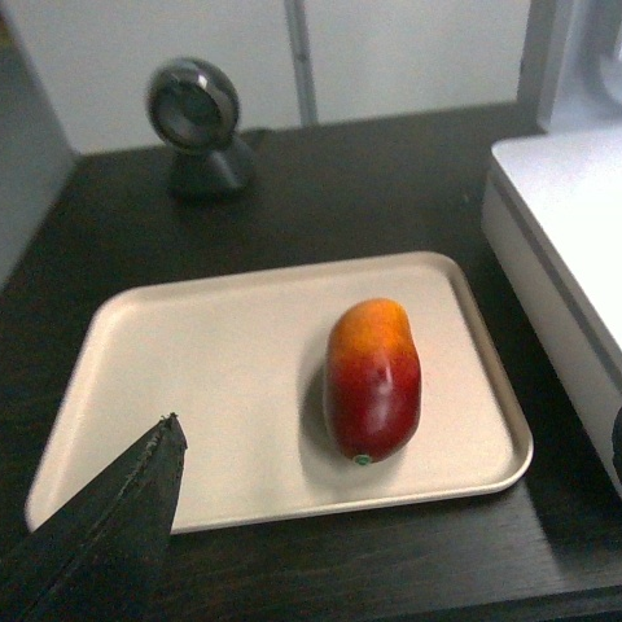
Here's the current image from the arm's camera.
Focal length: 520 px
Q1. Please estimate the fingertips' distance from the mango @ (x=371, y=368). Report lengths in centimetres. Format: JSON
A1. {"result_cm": 19.6}

